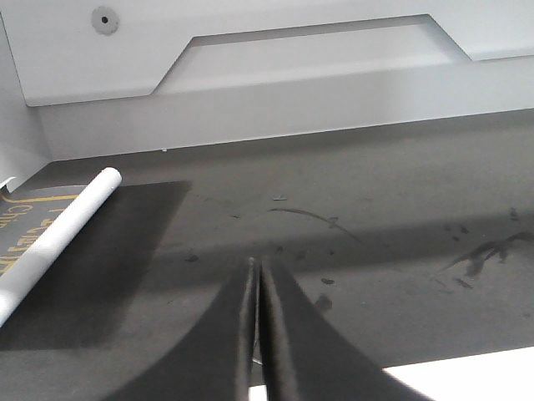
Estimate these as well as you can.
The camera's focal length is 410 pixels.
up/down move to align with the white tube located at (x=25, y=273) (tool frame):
Down by 7 inches.
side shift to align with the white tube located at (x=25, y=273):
Left by 9 inches.
